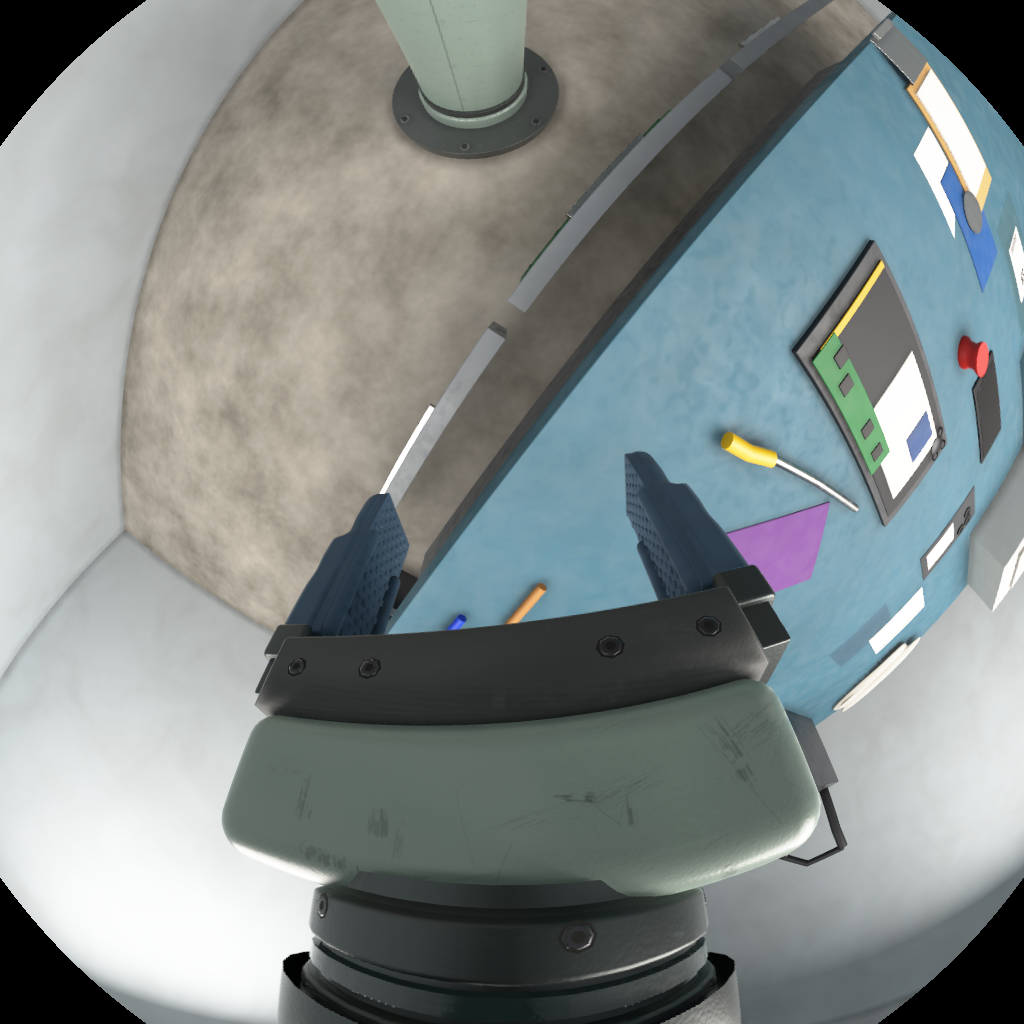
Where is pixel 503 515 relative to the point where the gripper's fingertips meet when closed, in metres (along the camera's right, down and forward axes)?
(-0.010, 0.009, 0.341)

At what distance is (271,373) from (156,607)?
1.490m

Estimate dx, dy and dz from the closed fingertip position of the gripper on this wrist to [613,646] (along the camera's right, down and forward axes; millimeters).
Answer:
(18, 26, -95)

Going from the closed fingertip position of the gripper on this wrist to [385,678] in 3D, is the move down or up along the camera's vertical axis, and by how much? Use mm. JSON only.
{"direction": "down", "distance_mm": 33}

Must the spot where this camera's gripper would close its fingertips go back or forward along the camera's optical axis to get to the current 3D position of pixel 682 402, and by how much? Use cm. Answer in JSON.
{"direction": "forward", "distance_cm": 25.7}

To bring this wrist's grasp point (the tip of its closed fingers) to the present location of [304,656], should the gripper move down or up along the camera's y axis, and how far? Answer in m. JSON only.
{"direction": "down", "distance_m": 0.034}

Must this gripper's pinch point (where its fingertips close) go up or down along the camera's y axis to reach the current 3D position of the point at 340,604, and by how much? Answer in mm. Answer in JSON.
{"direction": "down", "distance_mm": 30}

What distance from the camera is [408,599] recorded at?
60.7 cm

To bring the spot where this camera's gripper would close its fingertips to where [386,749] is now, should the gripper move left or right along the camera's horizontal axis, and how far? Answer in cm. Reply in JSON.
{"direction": "left", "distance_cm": 1.8}

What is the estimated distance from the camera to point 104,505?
1171 millimetres

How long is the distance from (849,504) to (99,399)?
2446 millimetres

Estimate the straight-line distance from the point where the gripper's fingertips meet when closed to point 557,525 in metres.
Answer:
0.355

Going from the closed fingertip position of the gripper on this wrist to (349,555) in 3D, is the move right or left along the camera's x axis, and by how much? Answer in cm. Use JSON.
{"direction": "left", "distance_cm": 5.2}

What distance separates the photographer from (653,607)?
2.51 inches

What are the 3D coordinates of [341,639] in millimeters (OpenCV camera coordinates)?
(-35, 26, 70)

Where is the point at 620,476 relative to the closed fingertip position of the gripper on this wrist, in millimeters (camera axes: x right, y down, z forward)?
(138, -41, 310)

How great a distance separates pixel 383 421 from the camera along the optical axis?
1187 mm

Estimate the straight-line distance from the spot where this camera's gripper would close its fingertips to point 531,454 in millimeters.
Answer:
303

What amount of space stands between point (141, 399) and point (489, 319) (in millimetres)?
1589

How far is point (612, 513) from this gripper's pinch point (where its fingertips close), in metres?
0.365
